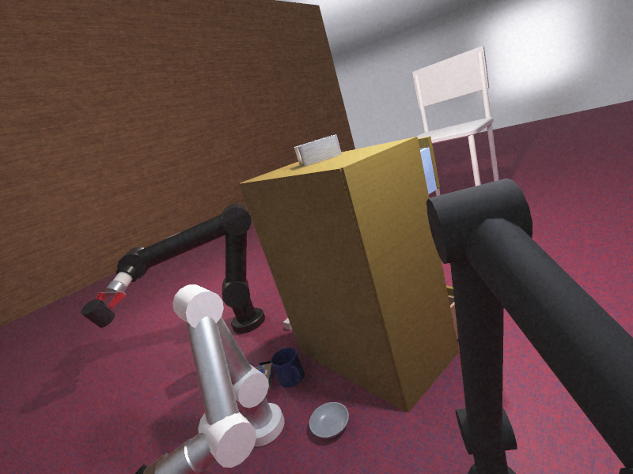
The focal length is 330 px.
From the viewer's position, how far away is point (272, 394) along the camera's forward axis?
0.99 m

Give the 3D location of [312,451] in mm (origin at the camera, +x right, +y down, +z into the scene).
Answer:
(-8, 501, 774)

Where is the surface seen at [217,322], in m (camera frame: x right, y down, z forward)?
(-0.223, 0.193, 0.744)

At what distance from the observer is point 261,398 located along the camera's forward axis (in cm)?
81.1

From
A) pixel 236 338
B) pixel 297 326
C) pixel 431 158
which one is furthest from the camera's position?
pixel 236 338

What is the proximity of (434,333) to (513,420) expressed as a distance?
23.4 cm

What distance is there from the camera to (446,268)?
1.39 metres

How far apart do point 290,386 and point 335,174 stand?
68.2 cm

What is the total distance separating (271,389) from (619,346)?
3.162ft

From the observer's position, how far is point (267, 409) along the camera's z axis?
847 mm

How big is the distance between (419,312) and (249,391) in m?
0.45

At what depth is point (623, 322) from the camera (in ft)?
2.82

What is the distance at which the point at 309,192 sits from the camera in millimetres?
721

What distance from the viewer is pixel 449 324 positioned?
890mm

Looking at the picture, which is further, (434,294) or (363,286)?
(434,294)

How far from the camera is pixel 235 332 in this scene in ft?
4.56

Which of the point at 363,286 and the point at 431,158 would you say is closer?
the point at 363,286
